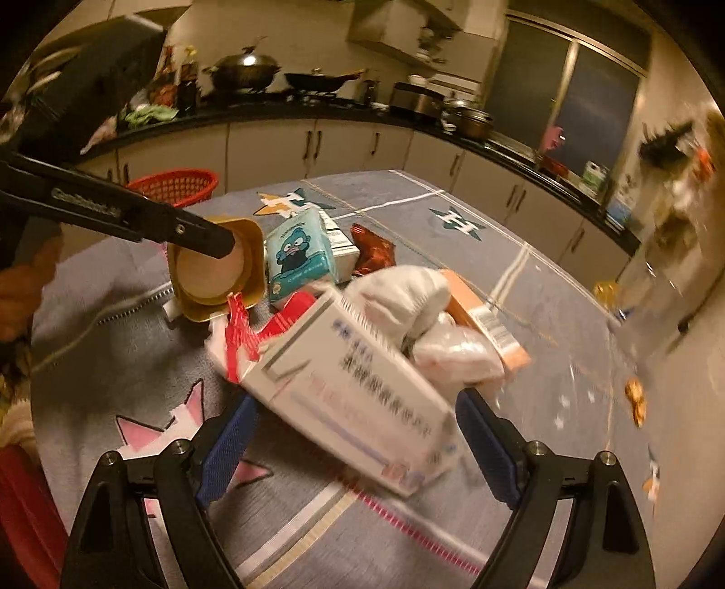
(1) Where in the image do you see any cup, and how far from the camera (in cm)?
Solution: (209, 281), 16.5 centimeters
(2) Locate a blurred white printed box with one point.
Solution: (358, 390)
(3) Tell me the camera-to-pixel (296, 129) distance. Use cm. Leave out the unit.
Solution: 91.4
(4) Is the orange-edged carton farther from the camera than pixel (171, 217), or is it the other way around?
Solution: orange-edged carton
